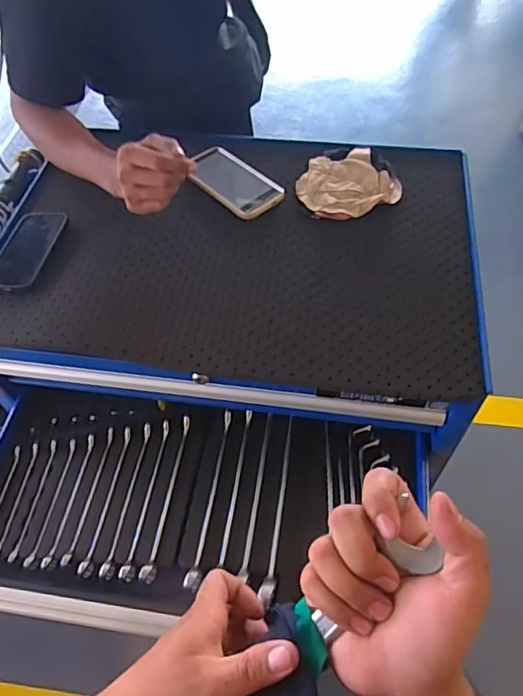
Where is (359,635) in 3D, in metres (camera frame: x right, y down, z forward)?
(0.057, 0.167, 0.309)

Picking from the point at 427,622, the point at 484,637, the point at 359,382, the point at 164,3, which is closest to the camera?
the point at 427,622

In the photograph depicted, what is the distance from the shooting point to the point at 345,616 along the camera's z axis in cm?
30.8

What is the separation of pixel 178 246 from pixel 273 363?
0.793 ft

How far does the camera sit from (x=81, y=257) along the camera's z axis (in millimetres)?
739

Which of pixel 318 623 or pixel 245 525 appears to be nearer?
pixel 318 623

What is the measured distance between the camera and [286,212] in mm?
800

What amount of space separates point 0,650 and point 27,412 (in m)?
1.09

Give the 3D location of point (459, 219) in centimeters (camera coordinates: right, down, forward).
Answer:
(28.8, -18.6, 77.9)

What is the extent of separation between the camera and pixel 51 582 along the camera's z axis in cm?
66.0

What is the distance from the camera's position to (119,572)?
0.66 meters

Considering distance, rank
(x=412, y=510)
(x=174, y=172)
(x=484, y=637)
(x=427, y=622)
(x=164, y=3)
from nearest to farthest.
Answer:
(x=427, y=622)
(x=412, y=510)
(x=174, y=172)
(x=164, y=3)
(x=484, y=637)

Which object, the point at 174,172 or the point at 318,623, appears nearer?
the point at 318,623

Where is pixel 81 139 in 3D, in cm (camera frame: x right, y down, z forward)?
(-27.5, -31.8, 81.7)

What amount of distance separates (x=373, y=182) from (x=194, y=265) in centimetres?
30.5

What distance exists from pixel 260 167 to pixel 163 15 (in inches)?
14.71

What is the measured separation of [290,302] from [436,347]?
0.621 ft

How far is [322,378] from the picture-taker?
2.051 ft

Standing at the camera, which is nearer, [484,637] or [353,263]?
[353,263]

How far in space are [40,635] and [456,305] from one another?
149.3 centimetres

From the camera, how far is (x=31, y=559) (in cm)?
67.0

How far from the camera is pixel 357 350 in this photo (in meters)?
0.65

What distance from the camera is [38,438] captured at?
2.508ft
